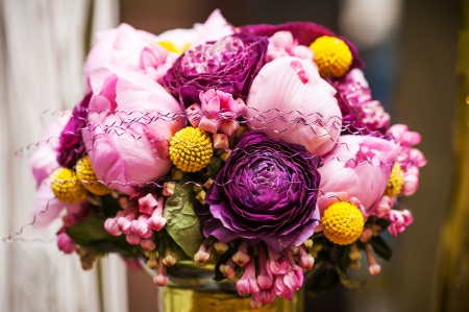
* **width of the yellow craspedia ball at (191,149):** 28 millimetres.
* **the pink flower cluster with white tips at (409,157) z-depth:** 530 millimetres.
* **camera depth of the green foliage at (183,219):** 469 millimetres.
* **the yellow craspedia ball at (191,149) depth (from camera):** 457 millimetres.
